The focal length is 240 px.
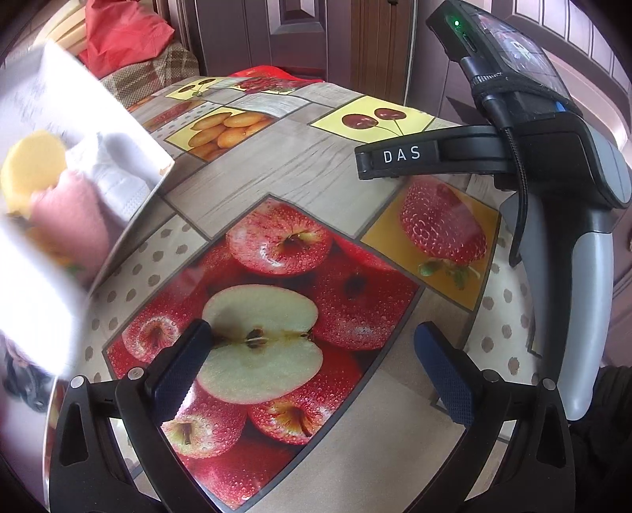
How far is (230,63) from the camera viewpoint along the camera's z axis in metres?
0.57

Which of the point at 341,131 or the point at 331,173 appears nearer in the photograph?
the point at 331,173

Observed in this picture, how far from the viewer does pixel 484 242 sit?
0.13 meters

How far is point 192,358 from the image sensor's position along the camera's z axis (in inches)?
3.40

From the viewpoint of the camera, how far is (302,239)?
5.54 inches

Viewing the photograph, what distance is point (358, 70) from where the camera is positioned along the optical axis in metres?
0.34

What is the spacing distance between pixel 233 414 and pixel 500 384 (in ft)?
0.36

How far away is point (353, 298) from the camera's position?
0.12m

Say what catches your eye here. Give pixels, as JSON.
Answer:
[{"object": "white box", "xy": [36, 300]}, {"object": "yellow round sponge", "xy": [32, 170]}, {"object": "white cloth", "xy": [115, 178]}, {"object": "pink soft cloth", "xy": [75, 213]}]

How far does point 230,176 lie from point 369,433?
0.641 feet

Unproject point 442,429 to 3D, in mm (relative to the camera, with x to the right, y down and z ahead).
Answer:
(60, 79, 79)

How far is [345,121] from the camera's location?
0.22 meters

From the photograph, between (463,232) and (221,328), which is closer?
(221,328)

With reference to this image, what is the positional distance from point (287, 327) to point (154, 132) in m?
0.35

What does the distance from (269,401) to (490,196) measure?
8.33 inches

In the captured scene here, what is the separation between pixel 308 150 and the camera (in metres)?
0.20

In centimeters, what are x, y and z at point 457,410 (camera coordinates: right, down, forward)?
(5.0, 5.3, 6.1)

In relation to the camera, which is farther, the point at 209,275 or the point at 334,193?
the point at 334,193
